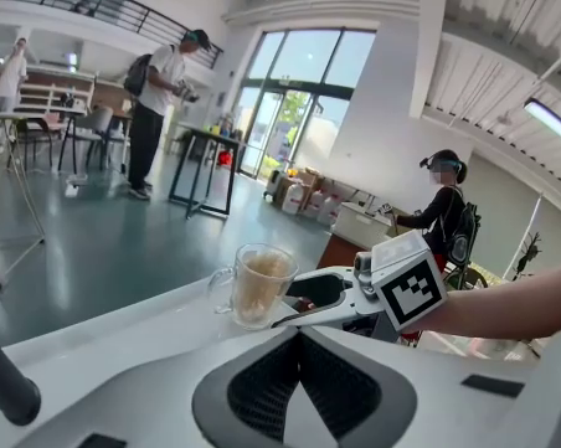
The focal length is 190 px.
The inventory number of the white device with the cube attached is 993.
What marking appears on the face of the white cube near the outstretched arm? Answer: The face bears a blocky black-and-white square marker pattern.
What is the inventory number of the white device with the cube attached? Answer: The inventory number of the device is 993.
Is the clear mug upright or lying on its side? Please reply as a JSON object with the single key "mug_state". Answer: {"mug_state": "upright"}
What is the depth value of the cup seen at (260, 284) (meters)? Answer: 0.21 m
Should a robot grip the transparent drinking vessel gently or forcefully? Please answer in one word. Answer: Gently
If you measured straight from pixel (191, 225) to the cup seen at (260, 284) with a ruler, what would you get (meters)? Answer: 1.49 m
